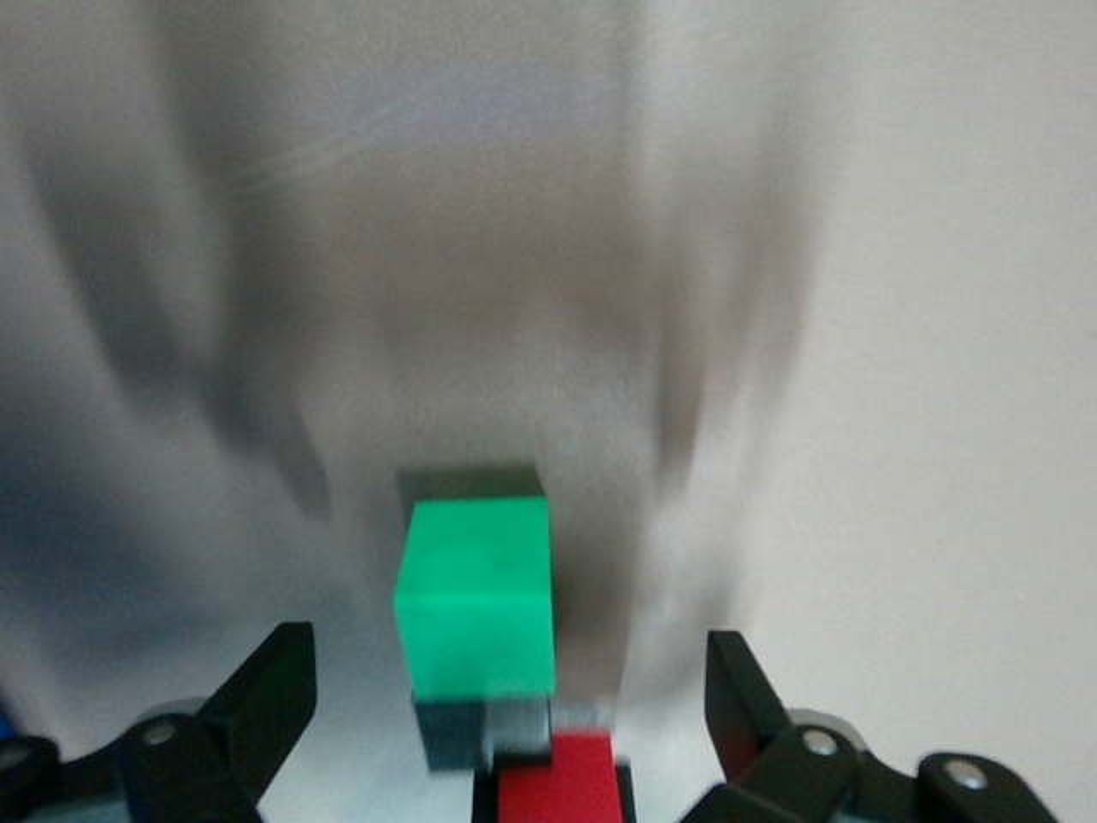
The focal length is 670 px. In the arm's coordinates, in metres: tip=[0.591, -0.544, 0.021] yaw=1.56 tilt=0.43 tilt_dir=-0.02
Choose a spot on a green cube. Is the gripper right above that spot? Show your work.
Green cube: at (477, 592)
Going straight down, the gripper lands at: (512, 670)
Error right in the picture ≈ -0.006 m
Error up in the picture ≈ 0.030 m
Picture right, in the arm's axes = (cos(yaw), sin(yaw)) = (cos(1.56), sin(1.56)) = (0.011, 1.000)
Picture up, in the arm's axes = (-sin(yaw), cos(yaw)) = (-1.000, 0.011)
Move = error right * picture right + error up * picture up = -0.006 * (0.011, 1.000) + 0.030 * (-1.000, 0.011) = (-0.030, -0.006) m
Target = tip + move = (0.591, -0.544) + (-0.030, -0.006) = (0.561, -0.550) m
Length of the move = sqrt((-0.030)^2 + (-0.006)^2) = 0.031 m
Lined up (within 0.02 m)? 0.031 >= 0.02, so no
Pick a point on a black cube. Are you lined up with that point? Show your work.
Black cube: at (451, 729)
Going straight down, the gripper lands at: (512, 670)
Error right in the picture ≈ -0.016 m
Error up in the picture ≈ -0.015 m
Picture right, in the arm's axes = (cos(yaw), sin(yaw)) = (cos(1.56), sin(1.56)) = (0.011, 1.000)
Picture up, in the arm's axes = (-sin(yaw), cos(yaw)) = (-1.000, 0.011)
Move = error right * picture right + error up * picture up = -0.016 * (0.011, 1.000) + (-0.015) * (-1.000, 0.011) = (0.015, -0.016) m
Target = tip + move = (0.591, -0.544) + (0.015, -0.016) = (0.606, -0.560) m
Length of the move = sqrt(0.015^2 + (-0.016)^2) = 0.022 m
Lined up (within 0.02 m)? 0.022 >= 0.02, so no
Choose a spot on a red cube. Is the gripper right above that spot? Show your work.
Red cube: at (557, 780)
Going straight down, the gripper lands at: (512, 670)
Error right in the picture ≈ 0.011 m
Error up in the picture ≈ -0.036 m
Picture right, in the arm's axes = (cos(yaw), sin(yaw)) = (cos(1.56), sin(1.56)) = (0.011, 1.000)
Picture up, in the arm's axes = (-sin(yaw), cos(yaw)) = (-1.000, 0.011)
Move = error right * picture right + error up * picture up = 0.011 * (0.011, 1.000) + (-0.036) * (-1.000, 0.011) = (0.036, 0.011) m
Target = tip + move = (0.591, -0.544) + (0.036, 0.011) = (0.627, -0.533) m
Length of the move = sqrt(0.036^2 + 0.011^2) = 0.038 m
Lined up (within 0.02 m)? 0.038 >= 0.02, so no
